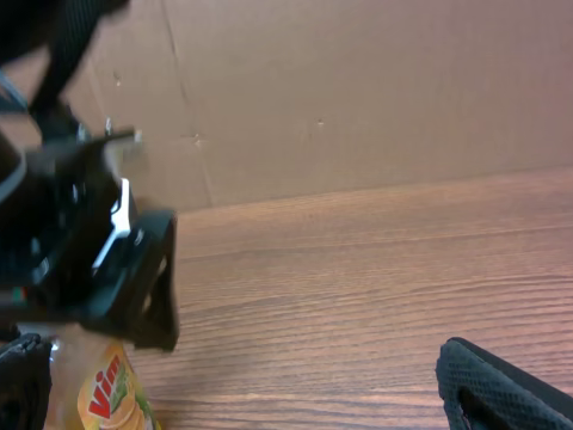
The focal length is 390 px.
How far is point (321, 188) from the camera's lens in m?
0.626

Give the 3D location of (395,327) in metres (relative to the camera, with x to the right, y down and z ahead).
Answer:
(0.096, 0.100, 0.351)

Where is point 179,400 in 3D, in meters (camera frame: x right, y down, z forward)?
(-0.087, 0.150, 0.306)

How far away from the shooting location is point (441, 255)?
0.440 meters

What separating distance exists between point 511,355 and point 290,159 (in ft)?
1.285

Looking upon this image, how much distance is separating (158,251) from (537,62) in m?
0.576

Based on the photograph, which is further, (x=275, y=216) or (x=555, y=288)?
(x=275, y=216)

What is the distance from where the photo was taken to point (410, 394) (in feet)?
0.951

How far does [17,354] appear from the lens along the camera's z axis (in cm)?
7.7

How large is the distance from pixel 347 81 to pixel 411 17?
11.0 centimetres

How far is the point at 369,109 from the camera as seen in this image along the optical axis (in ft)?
1.866

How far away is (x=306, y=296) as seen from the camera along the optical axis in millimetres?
404

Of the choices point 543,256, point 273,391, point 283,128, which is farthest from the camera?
point 283,128

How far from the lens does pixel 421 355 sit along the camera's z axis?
0.320 metres

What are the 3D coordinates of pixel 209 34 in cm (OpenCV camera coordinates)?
(-10.8, -25.3, 53.0)

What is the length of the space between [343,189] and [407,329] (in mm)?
311

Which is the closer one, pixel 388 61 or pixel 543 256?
pixel 543 256

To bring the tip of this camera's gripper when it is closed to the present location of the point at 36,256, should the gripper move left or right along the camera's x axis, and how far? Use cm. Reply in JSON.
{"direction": "left", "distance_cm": 8.3}

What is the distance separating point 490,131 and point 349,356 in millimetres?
418

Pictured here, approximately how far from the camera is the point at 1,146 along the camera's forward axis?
0.449 ft

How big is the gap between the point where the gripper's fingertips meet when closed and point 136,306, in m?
0.074

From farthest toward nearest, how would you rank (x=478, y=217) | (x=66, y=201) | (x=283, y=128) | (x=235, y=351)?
(x=283, y=128), (x=478, y=217), (x=235, y=351), (x=66, y=201)

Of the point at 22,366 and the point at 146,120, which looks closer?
the point at 22,366

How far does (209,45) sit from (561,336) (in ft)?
1.683

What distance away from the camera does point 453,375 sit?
3.63 inches

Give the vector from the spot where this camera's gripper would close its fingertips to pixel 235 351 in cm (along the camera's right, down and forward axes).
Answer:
(-3.8, 8.9, 25.3)

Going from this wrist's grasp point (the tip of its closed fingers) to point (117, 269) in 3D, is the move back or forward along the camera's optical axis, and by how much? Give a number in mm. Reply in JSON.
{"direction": "forward", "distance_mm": 54}
